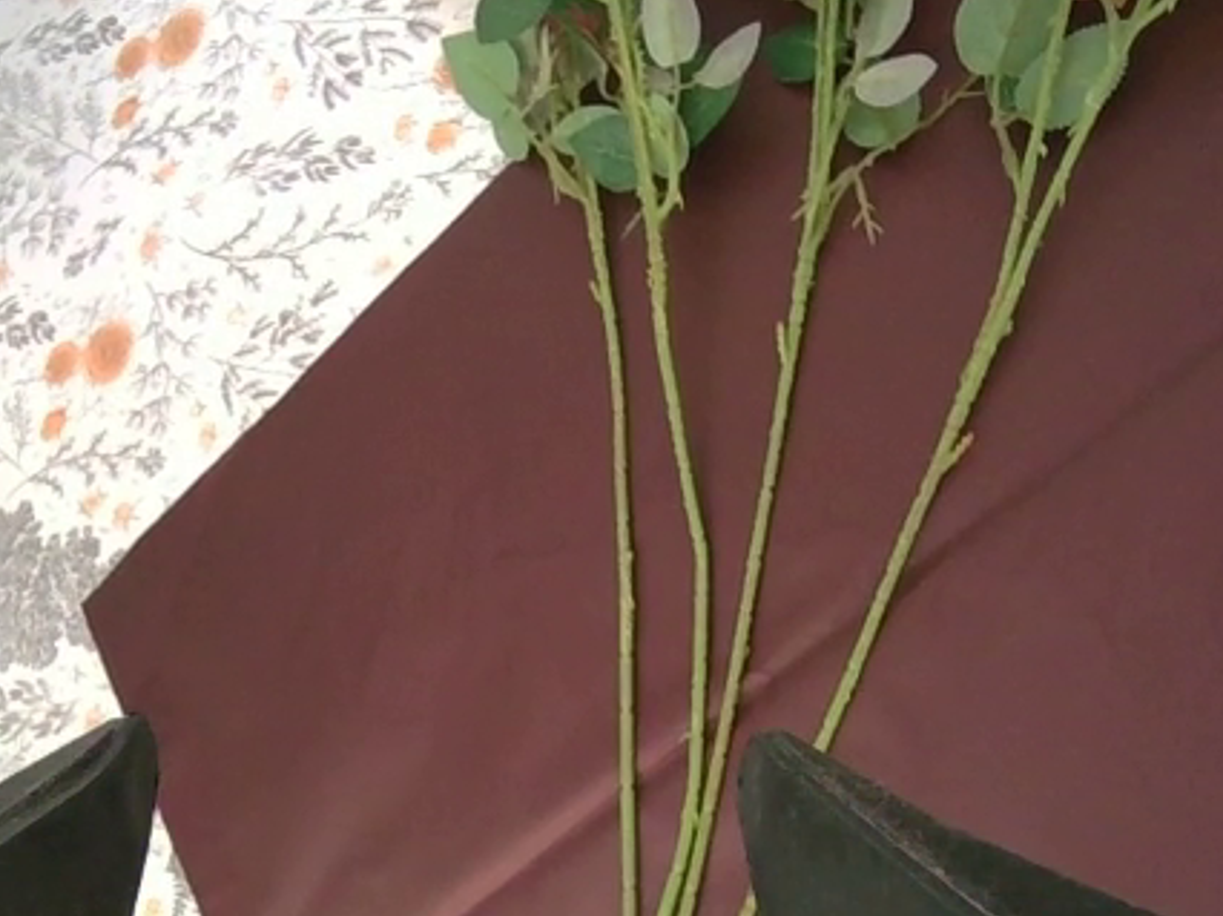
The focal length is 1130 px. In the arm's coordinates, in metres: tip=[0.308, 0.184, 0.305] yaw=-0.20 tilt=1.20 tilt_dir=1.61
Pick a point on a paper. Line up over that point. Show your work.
Paper: pixel (363, 667)
Spot straight below the gripper: (889, 857)
Offset right in the image ≈ -0.222 m
Offset up in the image ≈ 0.090 m
Image right, in the arm's axes = (cos(yaw), sin(yaw)) = (cos(-0.20), sin(-0.20)) = (0.980, -0.199)
Image up, in the arm's axes = (-sin(yaw), cos(yaw)) = (0.199, 0.980)
Move = offset right × image right + offset up × image up = -0.222 × (0.980, -0.199) + 0.090 × (0.199, 0.980) = (-0.200, 0.132) m
Goal = tip + move = (0.308, 0.184) + (-0.200, 0.132) = (0.108, 0.316) m
Length of the move = √((-0.200)² + 0.132²) = 0.240 m
Lined up before moving (within 0.02 m)? 0.240 ≥ 0.02, so no
